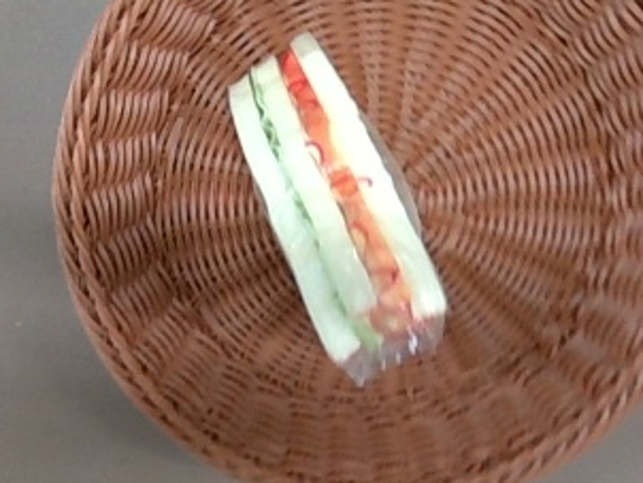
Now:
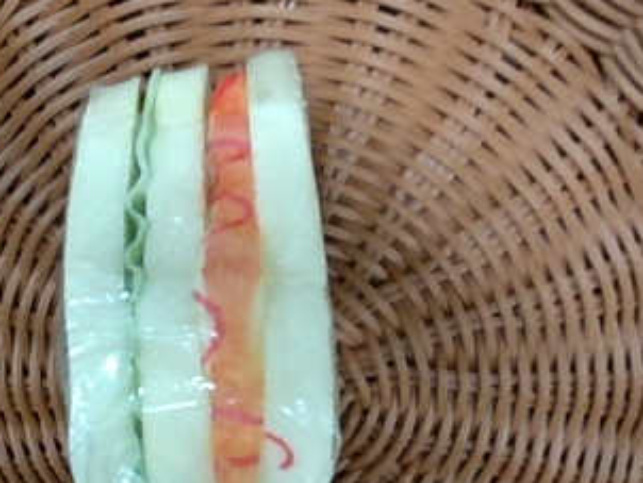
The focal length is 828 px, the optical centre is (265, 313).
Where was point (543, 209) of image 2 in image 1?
[482, 54]
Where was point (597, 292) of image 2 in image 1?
[528, 85]
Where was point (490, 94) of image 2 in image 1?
[432, 9]
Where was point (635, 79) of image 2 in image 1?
out of view
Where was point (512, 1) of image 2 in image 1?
out of view
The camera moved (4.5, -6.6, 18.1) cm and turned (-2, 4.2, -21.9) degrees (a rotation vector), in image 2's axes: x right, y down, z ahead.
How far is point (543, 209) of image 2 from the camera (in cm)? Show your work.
Same point in image 1: (482, 54)
Lens distortion: small
Corrected for the turn = (482, 54) rotated by (2, -4.2, 21.9) degrees = (506, 116)
Disparity in y = 116 - 209 = -93 px
Pixels from centre = 116 - 313 = -197 px
Depth = (focal length × move down - pixels from centre × move ahead) / disparity = (828 × (-6.6) - (-197) × 18.1) / (-93) = (-5464.8 - (-3565.7)) / (-93) = -1899.1 / (-93) = 20.4 cm
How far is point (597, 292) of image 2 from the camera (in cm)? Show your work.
Same point in image 1: (528, 85)
Lens distortion: small
Corrected for the turn = (528, 85) rotated by (2, -4.2, 21.9) degrees = (536, 162)
Disparity in y = 162 - 292 = -130 px
Pixels from centre = 162 - 313 = -151 px
Depth = (focal length × move down - pixels from centre × move ahead) / disparity = (828 × (-6.6) - (-151) × 18.1) / (-130) = (-5464.8 - (-2733.1)) / (-130) = -2731.7 / (-130) = 21.0 cm
